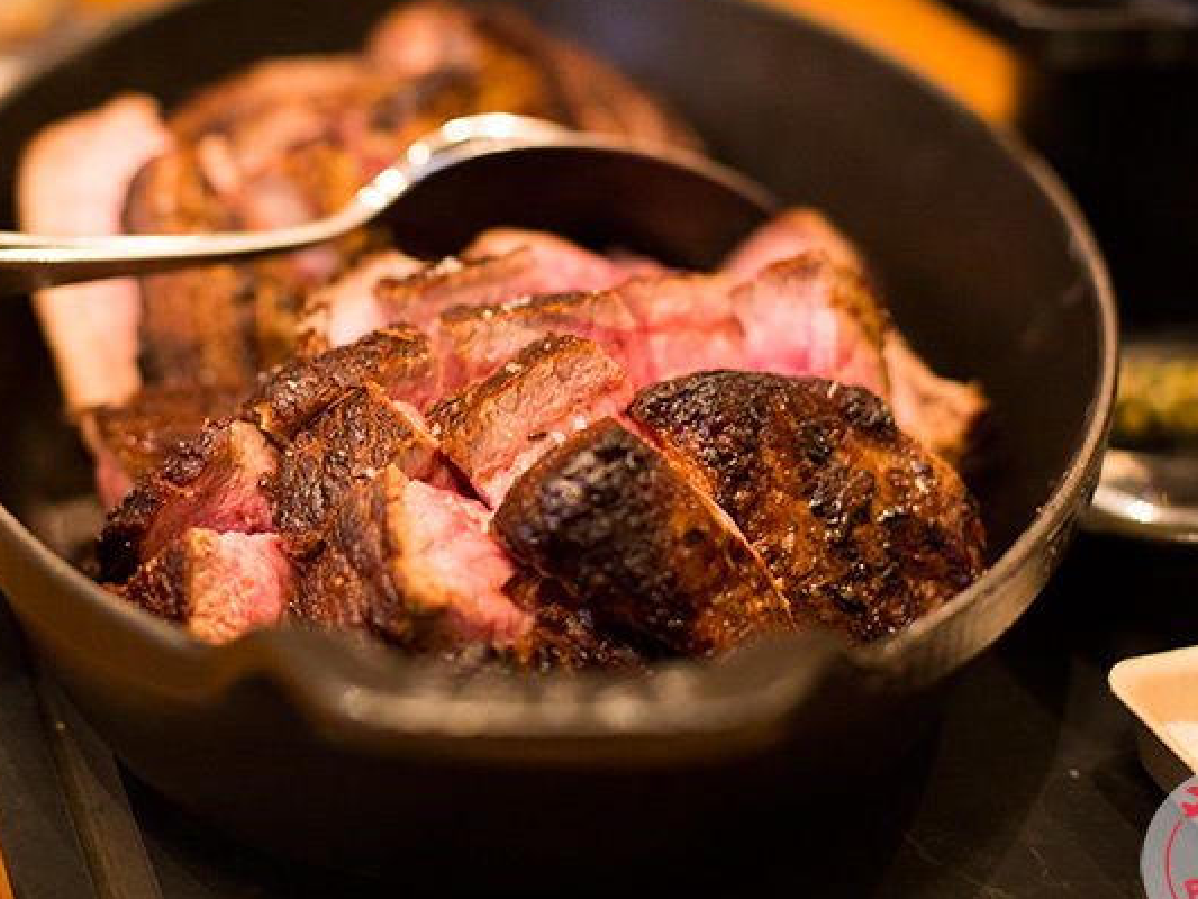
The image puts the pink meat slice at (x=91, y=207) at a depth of 0.488 meters.
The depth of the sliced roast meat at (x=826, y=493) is 0.389 meters.
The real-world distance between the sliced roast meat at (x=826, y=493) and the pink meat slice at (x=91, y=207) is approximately 0.181 meters.
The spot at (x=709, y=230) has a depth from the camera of 0.506 meters.
